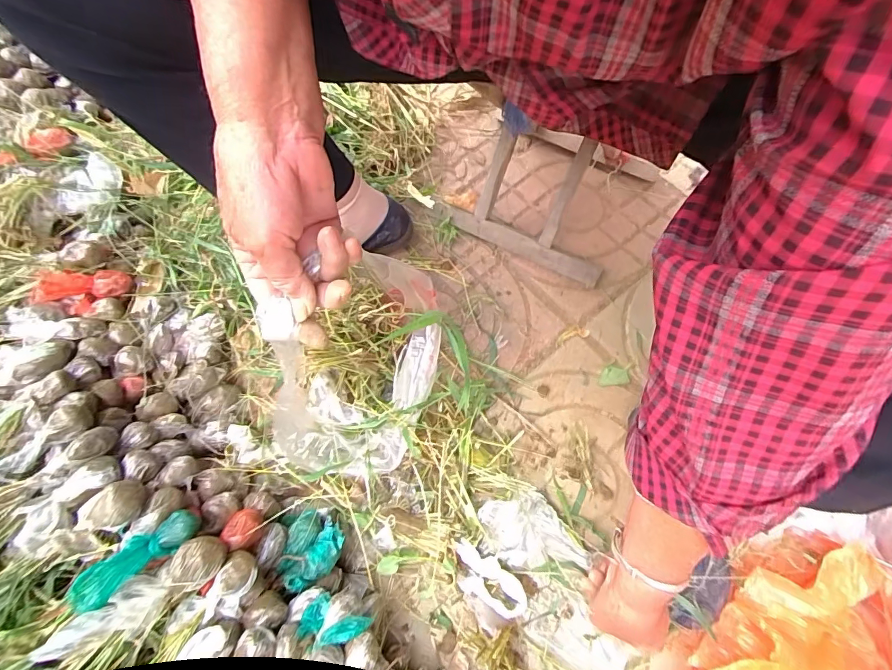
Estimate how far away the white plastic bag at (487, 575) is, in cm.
49.4
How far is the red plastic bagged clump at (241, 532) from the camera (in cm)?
47.1
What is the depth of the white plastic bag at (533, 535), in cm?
50.8
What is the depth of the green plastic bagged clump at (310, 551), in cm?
50.0
